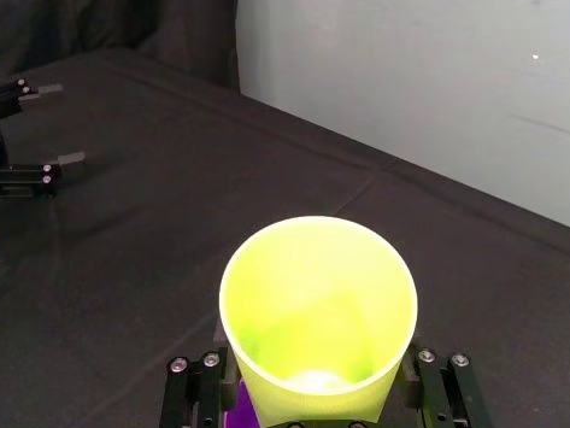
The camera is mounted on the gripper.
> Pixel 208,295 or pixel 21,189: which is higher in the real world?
Pixel 21,189
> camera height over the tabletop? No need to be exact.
Approximately 0.29 m
